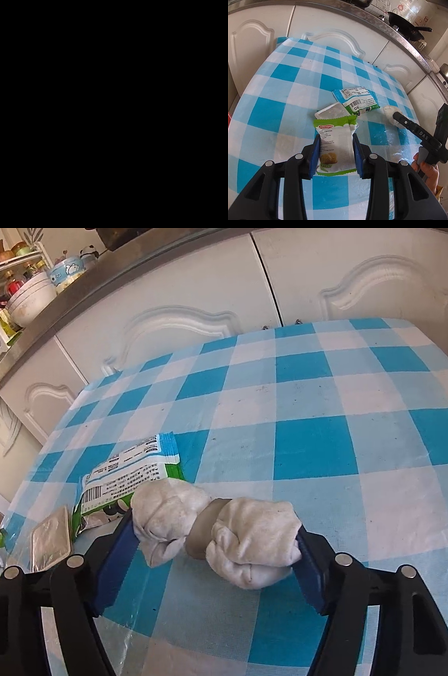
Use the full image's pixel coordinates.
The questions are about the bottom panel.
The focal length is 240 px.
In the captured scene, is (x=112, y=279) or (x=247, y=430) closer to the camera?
(x=247, y=430)

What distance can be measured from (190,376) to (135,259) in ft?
0.66

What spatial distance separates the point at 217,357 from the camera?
12.05 inches

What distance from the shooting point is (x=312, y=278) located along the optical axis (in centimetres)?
26.2

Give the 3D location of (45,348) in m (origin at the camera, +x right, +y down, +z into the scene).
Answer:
(-0.392, -0.229, 0.386)

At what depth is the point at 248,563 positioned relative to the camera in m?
0.09

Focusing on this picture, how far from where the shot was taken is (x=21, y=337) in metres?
0.34

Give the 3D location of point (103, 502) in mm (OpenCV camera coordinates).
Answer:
(-94, 40, 171)

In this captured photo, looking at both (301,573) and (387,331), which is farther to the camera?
(387,331)

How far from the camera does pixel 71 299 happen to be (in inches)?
11.25

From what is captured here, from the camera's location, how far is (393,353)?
20.1 cm

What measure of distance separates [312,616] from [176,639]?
74mm

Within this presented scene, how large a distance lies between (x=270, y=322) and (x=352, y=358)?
164 mm

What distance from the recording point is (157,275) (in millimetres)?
283

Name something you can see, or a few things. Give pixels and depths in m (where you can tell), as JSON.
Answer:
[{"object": "grey band", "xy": [202, 531]}, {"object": "barcode wrapper", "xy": [129, 477], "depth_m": 0.184}, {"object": "tablecloth", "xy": [328, 426], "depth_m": 0.169}]

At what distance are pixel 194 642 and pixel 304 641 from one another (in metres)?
0.06

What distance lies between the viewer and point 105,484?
18.3 centimetres

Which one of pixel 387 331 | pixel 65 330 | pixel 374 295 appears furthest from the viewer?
pixel 65 330
